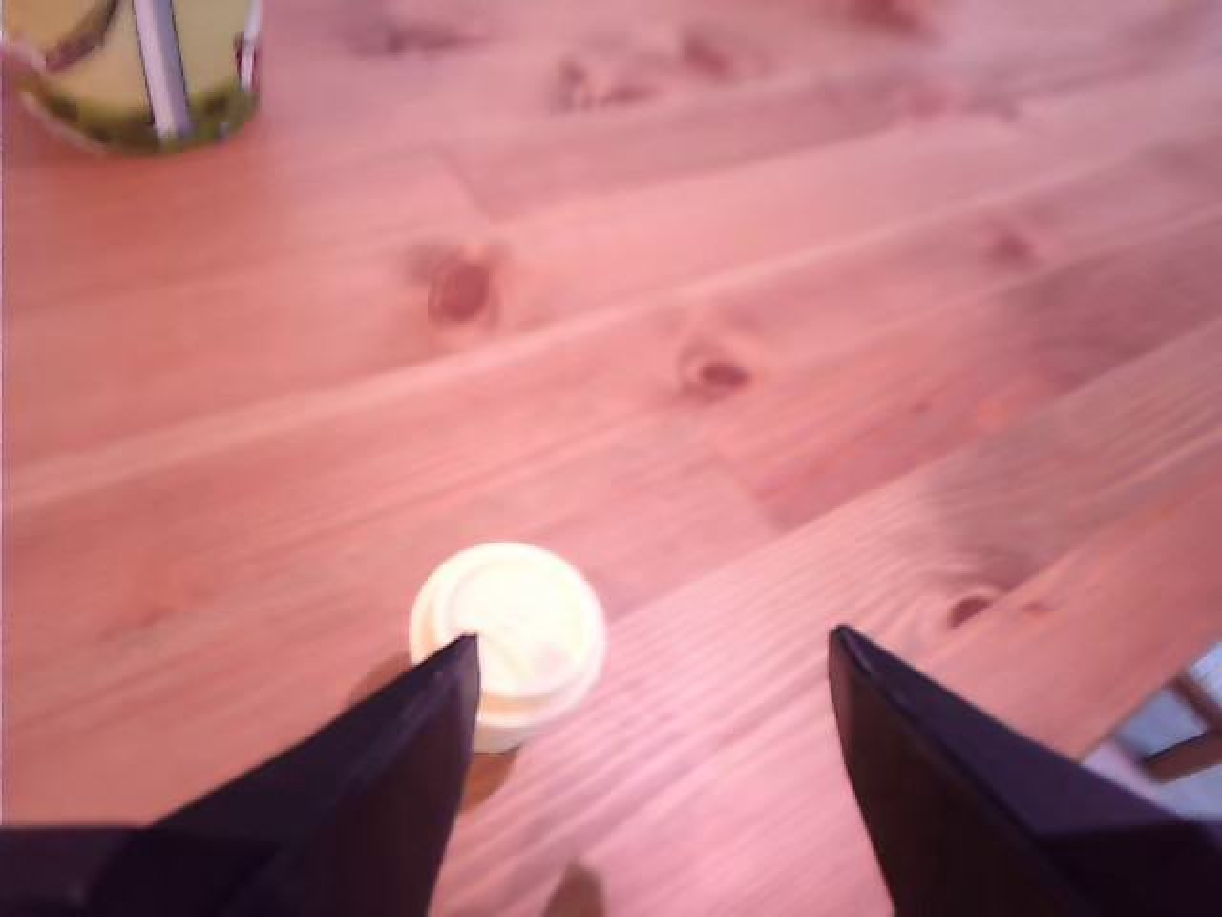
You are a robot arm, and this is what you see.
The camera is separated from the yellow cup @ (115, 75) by 10 inches.
